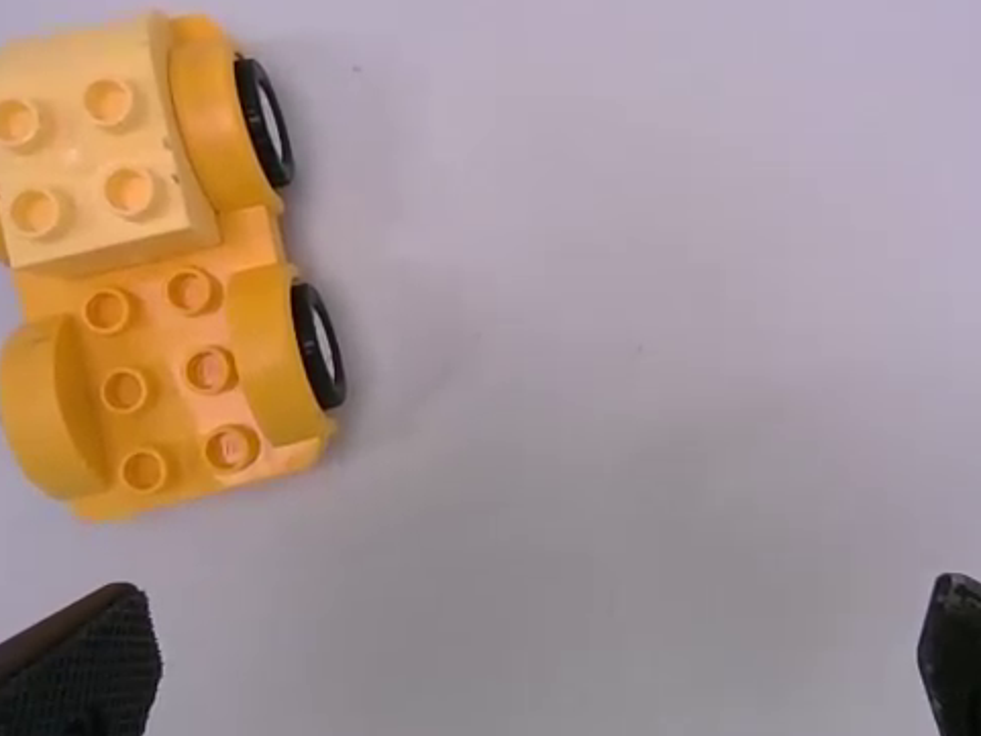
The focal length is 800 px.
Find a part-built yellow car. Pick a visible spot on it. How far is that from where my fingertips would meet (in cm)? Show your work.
Where the fingertips would meet: pixel (536, 626), depth ≈ 9.5 cm
Part-built yellow car: pixel (160, 376), depth ≈ 15.5 cm
Ahead = object depth - fingertip depth = 15.5 - 9.5 = 6.0 cm
Right of the fingertips ≈ -7.3 cm
Down from the fingertips ≈ -2.7 cm
Total distance = √(ahead² + right² + down²) = √(6.0² + (-7.3)² + (-2.7)²) = 9.8 cm
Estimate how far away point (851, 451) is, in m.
0.19
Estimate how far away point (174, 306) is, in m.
0.15
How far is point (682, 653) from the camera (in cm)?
18.2
